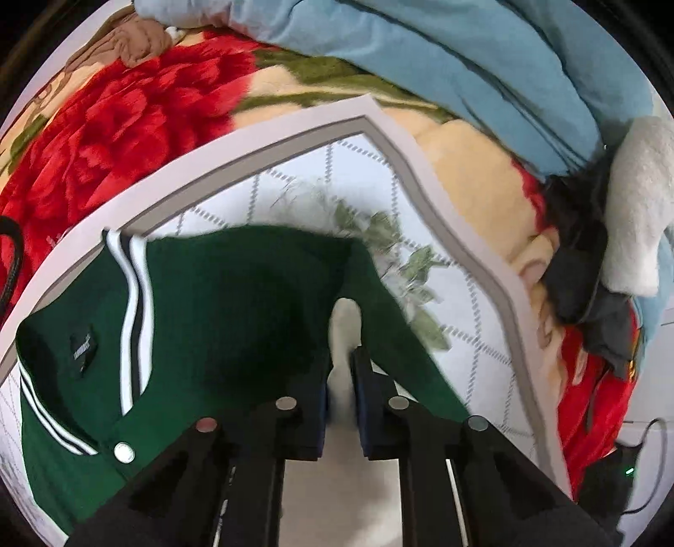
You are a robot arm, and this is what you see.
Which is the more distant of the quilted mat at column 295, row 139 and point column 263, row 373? quilted mat at column 295, row 139
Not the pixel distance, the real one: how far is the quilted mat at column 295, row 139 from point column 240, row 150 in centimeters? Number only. 3.5
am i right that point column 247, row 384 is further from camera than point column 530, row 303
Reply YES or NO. NO
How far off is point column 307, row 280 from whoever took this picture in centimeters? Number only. 12.5
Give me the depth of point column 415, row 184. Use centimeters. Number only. 15.7
